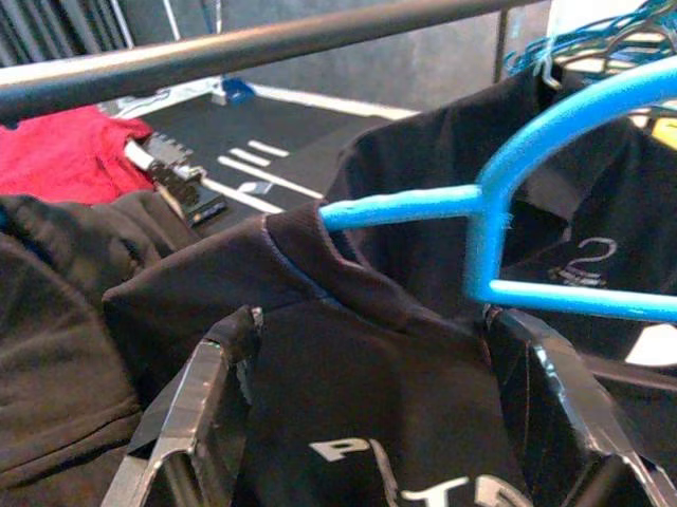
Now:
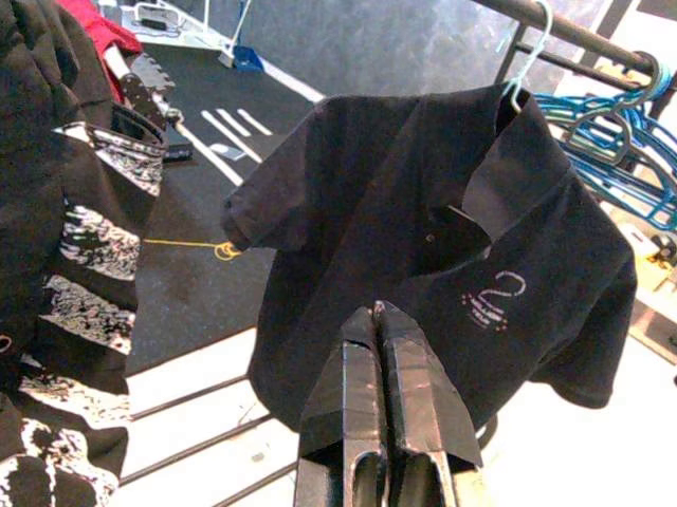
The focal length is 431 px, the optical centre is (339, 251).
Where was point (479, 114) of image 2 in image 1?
[516, 104]
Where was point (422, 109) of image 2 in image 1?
[453, 117]
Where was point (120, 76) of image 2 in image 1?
[146, 167]
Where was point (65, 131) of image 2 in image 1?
moved
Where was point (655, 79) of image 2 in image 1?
out of view
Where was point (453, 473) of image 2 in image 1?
on the gripper
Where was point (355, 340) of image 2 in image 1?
on the gripper
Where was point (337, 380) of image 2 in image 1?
on the gripper
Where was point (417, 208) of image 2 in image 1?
hidden
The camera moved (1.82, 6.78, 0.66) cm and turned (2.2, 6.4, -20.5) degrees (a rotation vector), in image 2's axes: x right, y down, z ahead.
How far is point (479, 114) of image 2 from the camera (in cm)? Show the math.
Same point in image 1: (516, 104)
Lens distortion: small
Corrected for the turn = (516, 104) rotated by (-2.2, -6.4, 20.5) degrees = (496, 187)
Disparity in y = 187 - 114 = 73 px
Pixels from centre = 187 - 251 = -64 px
Depth = (focal length * move down - pixels from centre * move ahead) / disparity = (431 * 6.78 - (-64) * 0.66) / 73 = (2922.18 - (-42.24)) / 73 = 2964.42 / 73 = 40.6 cm
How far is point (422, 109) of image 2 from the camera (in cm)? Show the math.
Same point in image 1: (453, 117)
Lens distortion: small
Corrected for the turn = (453, 117) rotated by (-2.2, -6.4, 20.5) degrees = (438, 176)
Disparity in y = 176 - 109 = 67 px
Pixels from centre = 176 - 251 = -75 px
Depth = (focal length * move down - pixels from centre * move ahead) / disparity = (431 * 6.78 - (-75) * 0.66) / 67 = (2922.18 - (-49.5)) / 67 = 2971.68 / 67 = 44.4 cm
